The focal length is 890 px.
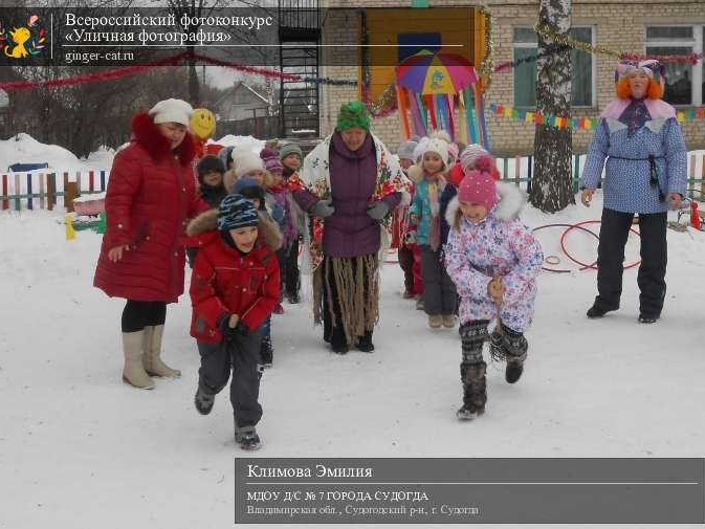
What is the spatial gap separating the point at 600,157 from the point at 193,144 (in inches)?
126

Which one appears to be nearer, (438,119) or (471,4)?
(438,119)

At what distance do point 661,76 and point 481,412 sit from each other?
3.74 metres

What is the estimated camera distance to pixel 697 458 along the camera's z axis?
13.1 ft

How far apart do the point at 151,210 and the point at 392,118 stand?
44.3 ft

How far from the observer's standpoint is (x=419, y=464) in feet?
13.2

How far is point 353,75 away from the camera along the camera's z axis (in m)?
18.0

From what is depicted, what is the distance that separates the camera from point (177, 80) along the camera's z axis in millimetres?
32435

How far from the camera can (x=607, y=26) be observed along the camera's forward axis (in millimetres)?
18247

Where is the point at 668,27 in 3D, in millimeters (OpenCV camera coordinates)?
(6577, -4922, 18535)

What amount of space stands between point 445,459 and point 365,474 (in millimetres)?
401

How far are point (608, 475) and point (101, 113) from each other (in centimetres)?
2432

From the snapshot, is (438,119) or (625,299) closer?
(625,299)

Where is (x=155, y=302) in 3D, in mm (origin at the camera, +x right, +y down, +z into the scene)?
(-1209, 232, 5459)

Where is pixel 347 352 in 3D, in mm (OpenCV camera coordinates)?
(-36, 608, 6144)

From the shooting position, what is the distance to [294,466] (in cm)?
403

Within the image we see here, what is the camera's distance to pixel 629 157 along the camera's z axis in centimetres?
671

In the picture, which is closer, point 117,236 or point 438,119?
point 117,236

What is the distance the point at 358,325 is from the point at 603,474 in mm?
2556

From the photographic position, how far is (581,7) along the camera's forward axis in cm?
1817

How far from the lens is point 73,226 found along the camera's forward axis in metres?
10.5

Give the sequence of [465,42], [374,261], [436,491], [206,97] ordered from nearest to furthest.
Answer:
1. [436,491]
2. [374,261]
3. [465,42]
4. [206,97]

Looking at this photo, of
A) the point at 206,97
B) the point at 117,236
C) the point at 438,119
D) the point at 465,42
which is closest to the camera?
the point at 117,236
